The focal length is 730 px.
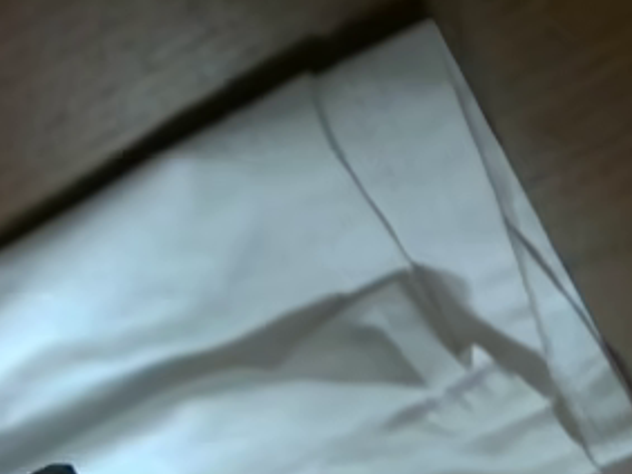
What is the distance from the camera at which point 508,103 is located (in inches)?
6.25

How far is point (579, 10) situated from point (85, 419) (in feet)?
0.532

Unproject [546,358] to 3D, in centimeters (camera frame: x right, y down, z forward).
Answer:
(6.8, 3.6, 20.6)

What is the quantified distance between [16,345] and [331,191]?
0.288 ft

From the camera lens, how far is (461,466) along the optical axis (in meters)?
0.232

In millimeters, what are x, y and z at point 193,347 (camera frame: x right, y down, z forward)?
(-31, 29, 191)

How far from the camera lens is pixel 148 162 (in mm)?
160

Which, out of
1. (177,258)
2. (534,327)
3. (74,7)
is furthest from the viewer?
(534,327)

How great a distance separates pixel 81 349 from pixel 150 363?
0.68 inches

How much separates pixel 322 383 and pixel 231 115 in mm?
84

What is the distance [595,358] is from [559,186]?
2.57 inches

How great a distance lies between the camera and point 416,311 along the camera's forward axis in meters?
0.191

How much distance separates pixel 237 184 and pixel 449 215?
5.1 cm

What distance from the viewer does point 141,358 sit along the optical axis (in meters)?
0.192

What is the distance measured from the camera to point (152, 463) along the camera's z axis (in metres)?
0.216

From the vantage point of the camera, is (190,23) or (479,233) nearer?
(190,23)

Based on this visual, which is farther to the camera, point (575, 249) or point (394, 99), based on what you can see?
point (575, 249)

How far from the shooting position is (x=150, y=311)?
7.22 inches

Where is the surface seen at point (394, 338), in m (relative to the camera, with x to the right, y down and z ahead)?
(0.022, 0.028, 0.196)

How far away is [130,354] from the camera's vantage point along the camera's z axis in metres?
0.191

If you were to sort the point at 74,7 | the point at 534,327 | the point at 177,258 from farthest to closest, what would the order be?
the point at 534,327
the point at 177,258
the point at 74,7

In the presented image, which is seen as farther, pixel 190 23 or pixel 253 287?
pixel 253 287

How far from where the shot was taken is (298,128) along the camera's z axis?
0.510 ft
